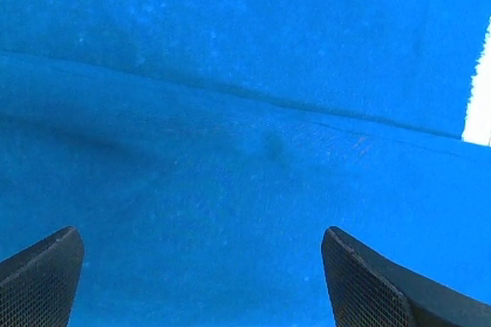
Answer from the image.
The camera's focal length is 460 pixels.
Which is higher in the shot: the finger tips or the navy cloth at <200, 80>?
The navy cloth at <200, 80>.

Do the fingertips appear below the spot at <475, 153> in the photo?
Yes.

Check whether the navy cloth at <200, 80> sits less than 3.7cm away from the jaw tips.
No.

